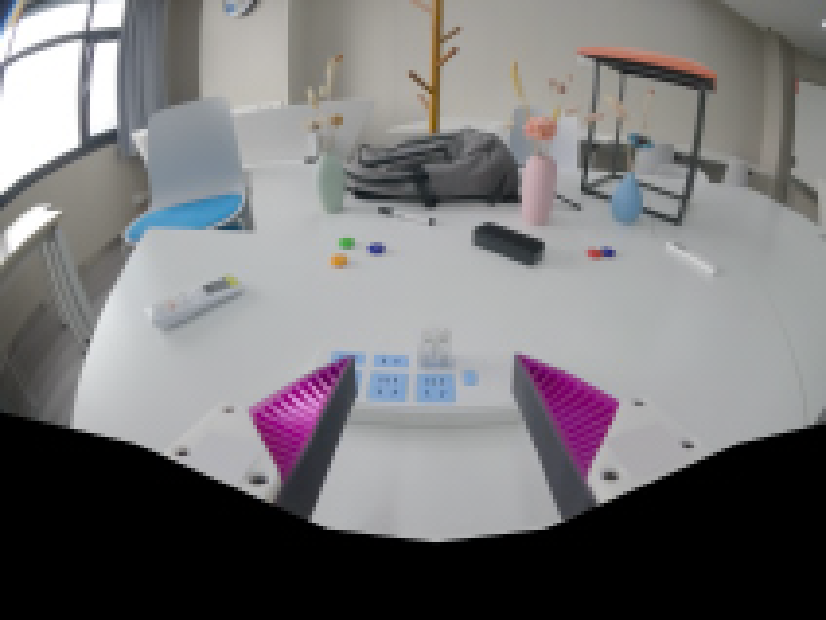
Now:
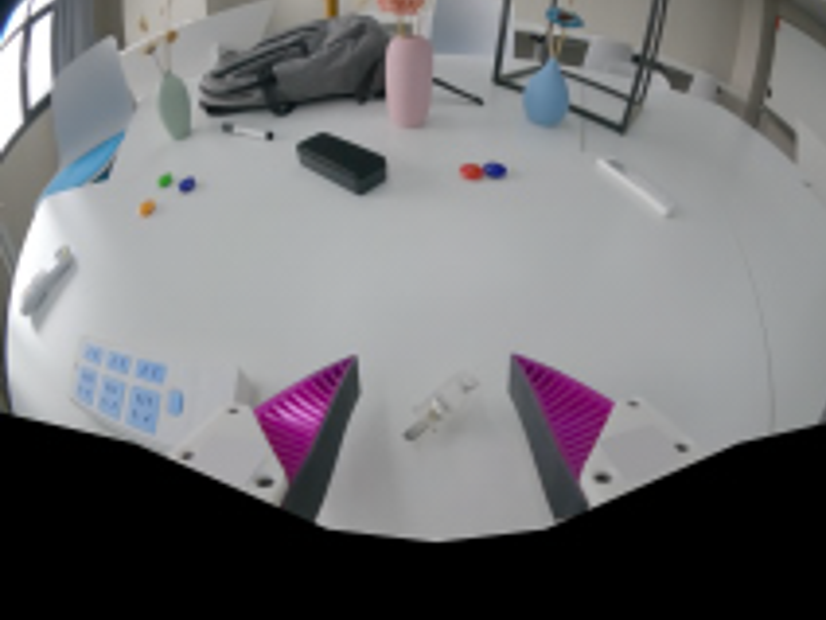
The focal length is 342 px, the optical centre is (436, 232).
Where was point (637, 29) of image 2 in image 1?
[676, 126]
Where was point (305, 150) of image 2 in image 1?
[482, 233]
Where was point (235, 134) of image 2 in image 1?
[395, 216]
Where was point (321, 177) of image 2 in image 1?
[494, 254]
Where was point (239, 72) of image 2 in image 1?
[391, 165]
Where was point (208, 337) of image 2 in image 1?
[459, 345]
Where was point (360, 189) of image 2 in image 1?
[530, 263]
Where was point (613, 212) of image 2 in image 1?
[682, 275]
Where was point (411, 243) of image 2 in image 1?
[574, 293]
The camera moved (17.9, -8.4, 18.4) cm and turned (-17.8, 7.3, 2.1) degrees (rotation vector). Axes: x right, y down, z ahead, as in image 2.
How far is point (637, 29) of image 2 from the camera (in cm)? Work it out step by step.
Match in image 1: (676, 126)
Lens distortion: too large to triangulate
Depth ≈ 239.6 cm
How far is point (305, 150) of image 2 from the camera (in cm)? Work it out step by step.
Match in image 1: (482, 233)
Lens distortion: too large to triangulate
Depth ≈ 42.7 cm
